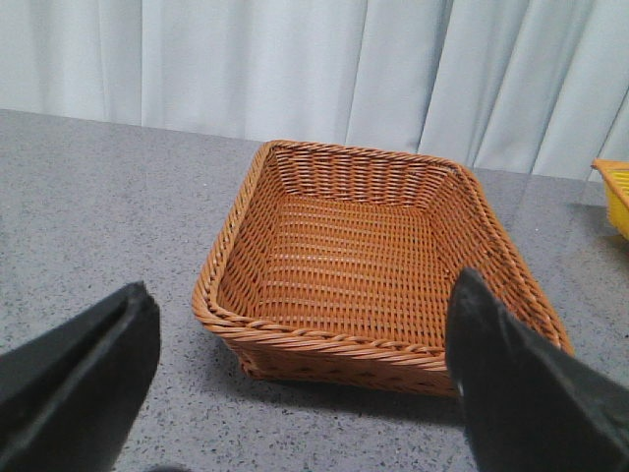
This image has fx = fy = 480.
Tell which is farther away: the brown basket located at (393, 172) or pixel (91, 218).
brown basket located at (393, 172)
How far does the camera sit from pixel (146, 365)? Measure in cm. Digits only.
9.7
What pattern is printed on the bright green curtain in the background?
The curtain in the background is not bright green but a pale, whitish colour, and no printed pattern is visible on it.
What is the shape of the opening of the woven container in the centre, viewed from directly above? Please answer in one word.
Rectangular
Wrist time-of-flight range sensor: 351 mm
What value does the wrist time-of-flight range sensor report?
The wrist time-of-flight range sensor reports 351 mm.
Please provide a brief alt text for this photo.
An empty brown woven basket rests on a speckled grey surface in front of a pale curtain.
